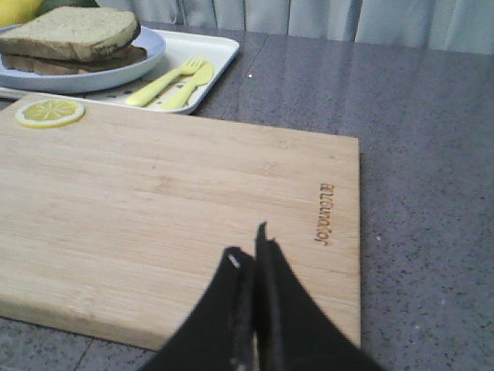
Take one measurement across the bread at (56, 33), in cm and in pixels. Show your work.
True size ≈ 15.0 cm
Edge pixels: (5, 32), (136, 36)
Size in the image = sqrt((136 - 5)^2 + (36 - 32)^2) = 131 px
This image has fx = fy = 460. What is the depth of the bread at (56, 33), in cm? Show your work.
Depth = focal length * true size / size in the image = 460 * 15.0 / 131 = 52.7 cm
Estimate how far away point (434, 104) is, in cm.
53.6
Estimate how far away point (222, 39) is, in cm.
66.6
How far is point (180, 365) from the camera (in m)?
0.067
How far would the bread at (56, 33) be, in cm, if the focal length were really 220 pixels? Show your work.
Depth = focal length * true size / size in the image = 220 * 15.0 / 131 = 25.2 cm
